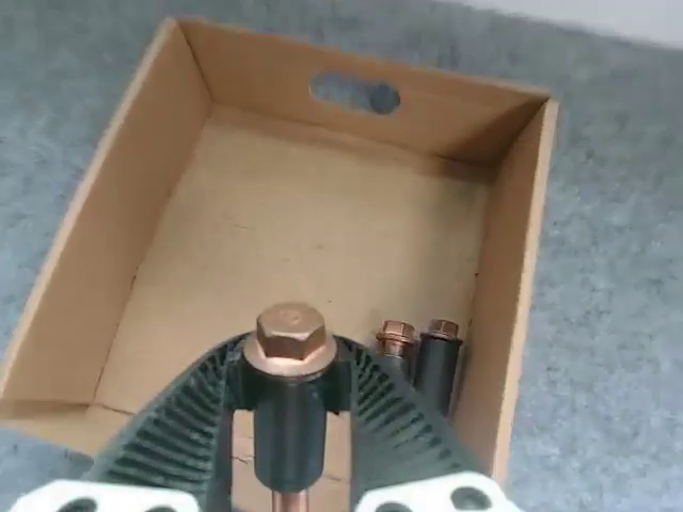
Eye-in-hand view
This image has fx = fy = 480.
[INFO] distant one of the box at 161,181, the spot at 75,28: the spot at 75,28
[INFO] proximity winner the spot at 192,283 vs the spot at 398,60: the spot at 192,283
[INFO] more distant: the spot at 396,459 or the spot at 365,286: the spot at 365,286
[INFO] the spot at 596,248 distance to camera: 26.3 centimetres
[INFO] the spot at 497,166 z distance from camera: 27.9 centimetres
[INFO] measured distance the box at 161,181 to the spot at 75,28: 16.2 centimetres
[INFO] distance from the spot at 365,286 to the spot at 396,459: 17.8 centimetres
